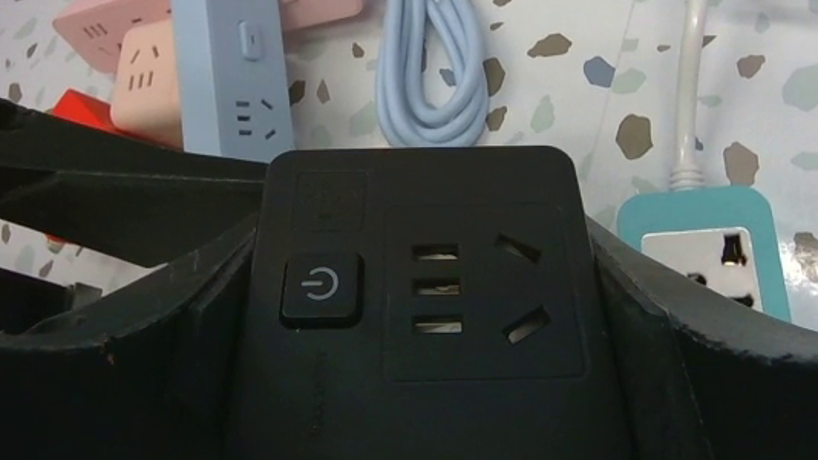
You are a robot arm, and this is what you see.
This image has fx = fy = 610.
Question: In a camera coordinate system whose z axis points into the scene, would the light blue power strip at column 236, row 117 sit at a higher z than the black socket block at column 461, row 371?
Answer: yes

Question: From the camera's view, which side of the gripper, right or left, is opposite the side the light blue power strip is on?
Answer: right

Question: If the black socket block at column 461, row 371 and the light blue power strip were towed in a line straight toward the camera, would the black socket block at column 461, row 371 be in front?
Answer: yes

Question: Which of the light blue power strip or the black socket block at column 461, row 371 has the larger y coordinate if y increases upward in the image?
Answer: the light blue power strip

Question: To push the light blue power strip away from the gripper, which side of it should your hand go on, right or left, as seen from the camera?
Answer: right

